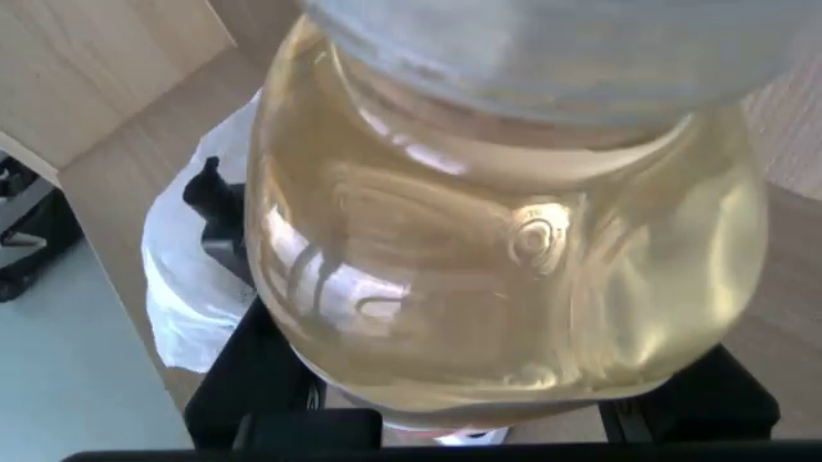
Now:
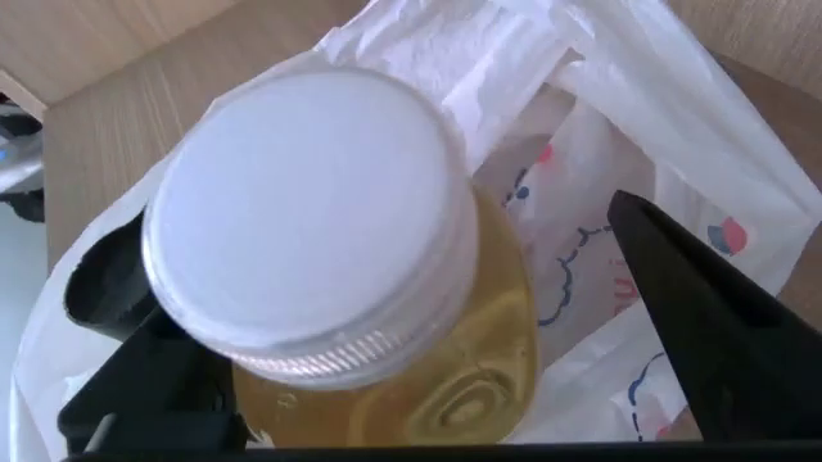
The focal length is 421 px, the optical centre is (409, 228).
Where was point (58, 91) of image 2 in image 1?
[65, 158]
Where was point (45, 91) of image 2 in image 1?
[55, 158]
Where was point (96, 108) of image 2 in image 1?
[100, 164]
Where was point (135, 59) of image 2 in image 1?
[118, 127]
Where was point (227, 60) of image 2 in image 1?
[190, 118]
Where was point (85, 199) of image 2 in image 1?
[116, 218]
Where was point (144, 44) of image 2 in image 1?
[123, 115]
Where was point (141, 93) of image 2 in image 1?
[132, 148]
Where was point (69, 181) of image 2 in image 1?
[99, 211]
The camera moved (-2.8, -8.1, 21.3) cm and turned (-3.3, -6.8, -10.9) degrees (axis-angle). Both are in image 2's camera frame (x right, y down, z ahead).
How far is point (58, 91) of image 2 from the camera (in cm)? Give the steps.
In image 1: (65, 158)
Lens distortion: small
With the camera's turn undone = (65, 158) rotated by (3.3, 6.8, 10.9) degrees = (156, 84)
Shift in x = 156 - 58 = 98 px
Pixels from centre = 156 - 409 = -253 px
Depth = (focal length * move right - pixels from centre * move ahead) / shift = (421 * (-2.8) - (-253) * 21.3) / 98 = (-1178.8 - (-5388.9)) / 98 = 4210.1 / 98 = 43.0 cm
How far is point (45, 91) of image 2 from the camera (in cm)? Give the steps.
In image 1: (55, 158)
Lens distortion: small
With the camera's turn undone = (55, 158) rotated by (3.3, 6.8, 10.9) degrees = (148, 83)
Shift in x = 148 - 45 = 103 px
Pixels from centre = 148 - 409 = -261 px
Depth = (focal length * move right - pixels from centre * move ahead) / shift = (421 * (-2.8) - (-261) * 21.3) / 103 = (-1178.8 - (-5559.3)) / 103 = 4380.5 / 103 = 42.5 cm
